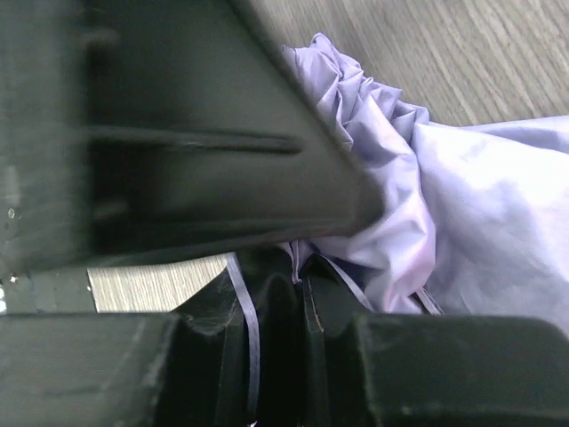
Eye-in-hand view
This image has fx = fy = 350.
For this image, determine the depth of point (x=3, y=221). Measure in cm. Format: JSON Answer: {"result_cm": 5.2}
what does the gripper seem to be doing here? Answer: It seems to be handling a bunched-up piece of cloth, maybe to fold or straighten it.
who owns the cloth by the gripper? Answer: Can't tell that from a photo.
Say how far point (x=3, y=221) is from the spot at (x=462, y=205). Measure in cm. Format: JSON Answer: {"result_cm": 14.0}
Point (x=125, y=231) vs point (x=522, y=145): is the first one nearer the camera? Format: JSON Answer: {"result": true}
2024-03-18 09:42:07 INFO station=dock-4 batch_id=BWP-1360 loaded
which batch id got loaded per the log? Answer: BWP-1360
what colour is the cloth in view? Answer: The cloth is a pale lavender.
